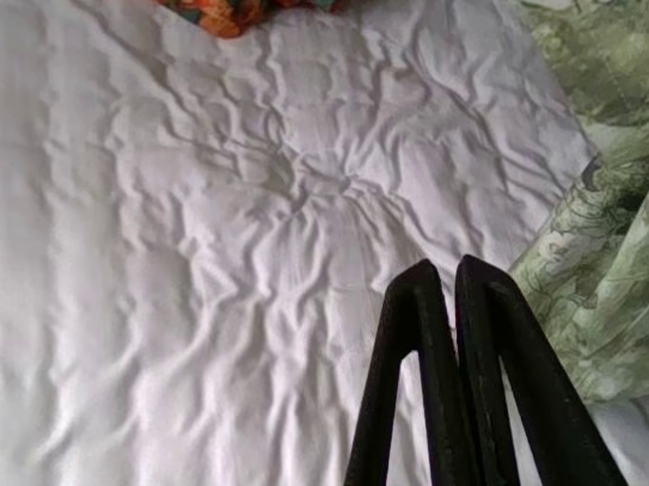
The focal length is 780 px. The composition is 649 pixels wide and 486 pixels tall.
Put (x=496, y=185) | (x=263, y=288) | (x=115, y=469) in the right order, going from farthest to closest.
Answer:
1. (x=496, y=185)
2. (x=263, y=288)
3. (x=115, y=469)

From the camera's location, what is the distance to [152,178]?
32.93 inches

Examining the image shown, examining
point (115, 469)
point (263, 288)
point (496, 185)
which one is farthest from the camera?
point (496, 185)

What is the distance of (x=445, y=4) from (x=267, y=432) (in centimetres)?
65.5

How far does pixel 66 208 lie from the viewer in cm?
79.8

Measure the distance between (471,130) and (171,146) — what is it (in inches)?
13.88

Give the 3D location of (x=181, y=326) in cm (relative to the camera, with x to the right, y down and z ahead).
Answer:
(-13.6, 8.1, 74.0)

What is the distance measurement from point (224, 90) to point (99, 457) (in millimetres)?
457

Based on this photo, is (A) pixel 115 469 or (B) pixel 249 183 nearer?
(A) pixel 115 469

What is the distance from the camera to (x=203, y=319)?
29.49 inches

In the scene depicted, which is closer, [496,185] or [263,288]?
[263,288]

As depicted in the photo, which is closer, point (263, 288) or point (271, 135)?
point (263, 288)

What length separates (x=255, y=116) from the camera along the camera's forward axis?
2.983 feet

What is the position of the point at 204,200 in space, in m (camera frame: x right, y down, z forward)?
(-0.125, -0.044, 0.830)

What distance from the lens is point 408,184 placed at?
87.8 centimetres

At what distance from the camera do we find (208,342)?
73.5cm

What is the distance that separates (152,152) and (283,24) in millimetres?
263

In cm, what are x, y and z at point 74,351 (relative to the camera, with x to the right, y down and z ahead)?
(-22.7, 10.0, 71.0)

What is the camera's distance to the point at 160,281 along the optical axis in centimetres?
76.6

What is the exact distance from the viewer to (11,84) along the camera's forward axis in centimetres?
87.8

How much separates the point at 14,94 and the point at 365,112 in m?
0.388

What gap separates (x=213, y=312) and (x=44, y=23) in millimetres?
424

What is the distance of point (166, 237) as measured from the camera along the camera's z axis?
2.613 ft
